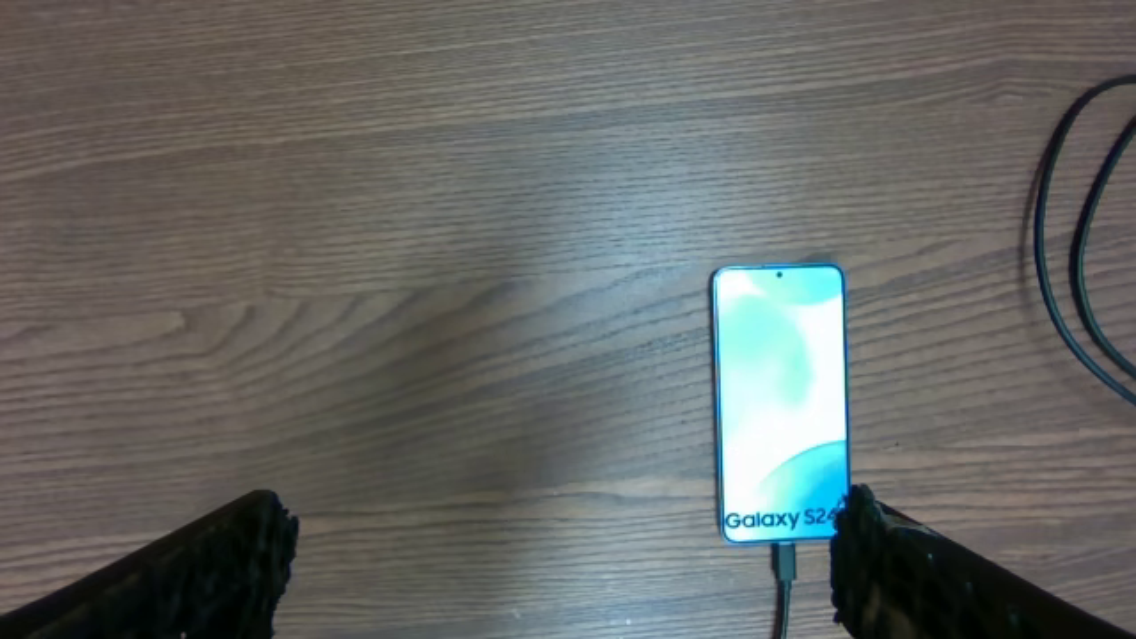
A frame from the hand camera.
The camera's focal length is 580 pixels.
Query: How long is the phone at its longest point (cm)?
Result: 15.7
Query: For the phone, is its width over 5 cm? (yes/no)
Result: yes
